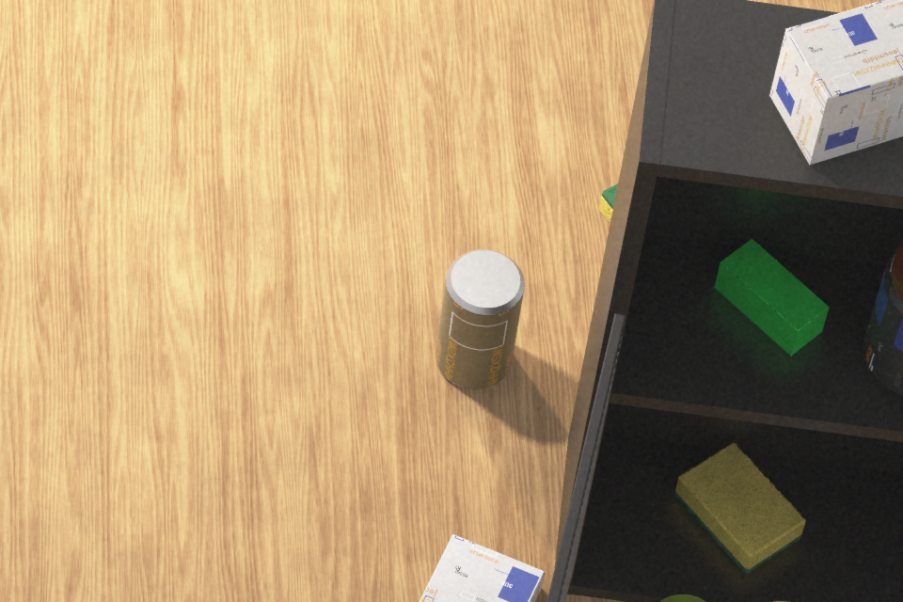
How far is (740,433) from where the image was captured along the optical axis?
312.5 cm

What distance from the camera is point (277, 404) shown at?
3.155 meters

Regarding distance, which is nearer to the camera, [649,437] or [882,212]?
[882,212]

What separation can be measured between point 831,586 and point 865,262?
1.043 feet

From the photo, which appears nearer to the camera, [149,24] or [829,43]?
[829,43]

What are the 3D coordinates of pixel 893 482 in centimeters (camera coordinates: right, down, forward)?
(37.3, 15.3, 314.3)

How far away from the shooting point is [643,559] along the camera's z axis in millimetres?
3082

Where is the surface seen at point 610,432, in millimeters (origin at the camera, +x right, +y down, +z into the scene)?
(135, 111, 3146)

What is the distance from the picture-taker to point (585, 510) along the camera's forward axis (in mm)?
2902

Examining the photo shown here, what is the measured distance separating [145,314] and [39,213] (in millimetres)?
139

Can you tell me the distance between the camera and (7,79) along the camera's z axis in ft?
10.914

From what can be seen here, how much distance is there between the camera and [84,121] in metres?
3.307

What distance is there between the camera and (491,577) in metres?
3.045

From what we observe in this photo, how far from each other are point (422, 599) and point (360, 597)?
0.192ft

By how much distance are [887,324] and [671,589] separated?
1.262ft

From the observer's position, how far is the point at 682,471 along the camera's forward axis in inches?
123.33

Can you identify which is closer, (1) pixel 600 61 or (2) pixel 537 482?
(2) pixel 537 482
